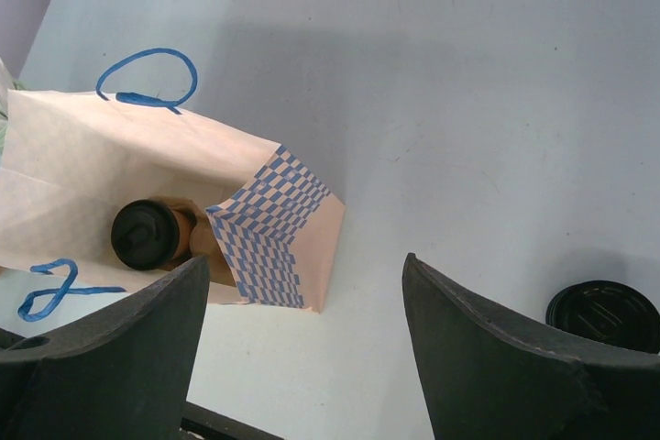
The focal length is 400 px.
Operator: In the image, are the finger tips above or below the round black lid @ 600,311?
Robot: The finger tips appear above the round black lid @ 600,311 in the image.
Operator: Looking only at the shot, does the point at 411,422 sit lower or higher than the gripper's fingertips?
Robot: In the shot, the point at 411,422 appears lower than the gripper's fingertips.
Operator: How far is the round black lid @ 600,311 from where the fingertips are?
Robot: 16.2 in from the fingertips.
